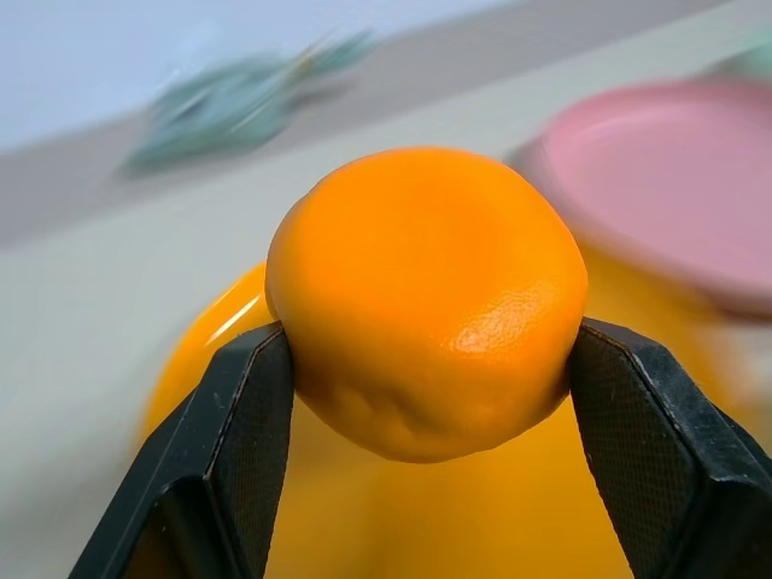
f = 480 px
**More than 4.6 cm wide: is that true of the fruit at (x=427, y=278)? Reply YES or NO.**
YES.

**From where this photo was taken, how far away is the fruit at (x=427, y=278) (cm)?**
8.6 cm.

